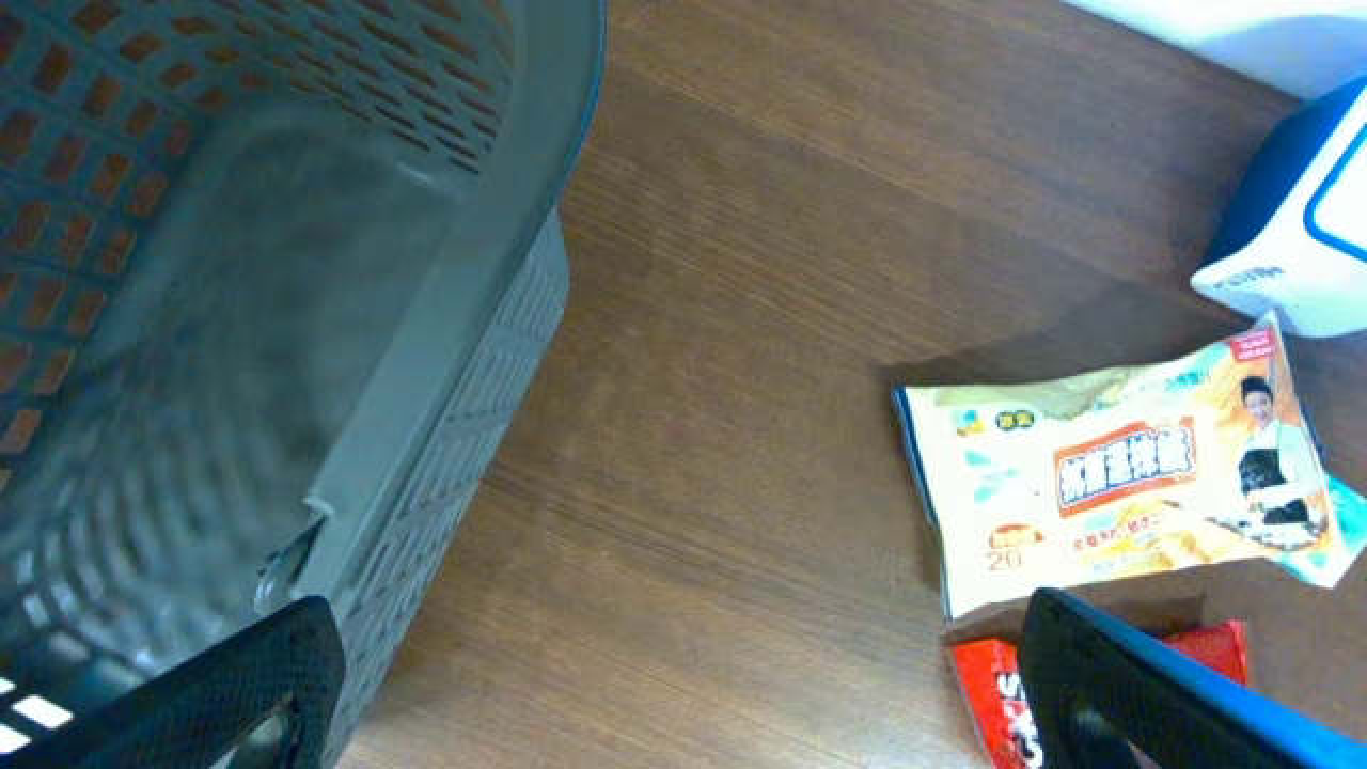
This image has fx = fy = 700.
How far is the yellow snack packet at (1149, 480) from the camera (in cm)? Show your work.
Real size ≈ 20.6 cm
Opposite edges: (931, 524), (1312, 448)
Size in pixels = sqrt((1312 - 931)^2 + (524 - 448)^2) = 389 px
Distance from the camera = focal length * real size / size in pixels = 700 * 20.6 / 389 = 37.1 cm
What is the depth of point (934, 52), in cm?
43.1
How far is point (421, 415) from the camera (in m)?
0.140
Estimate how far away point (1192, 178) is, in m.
0.427
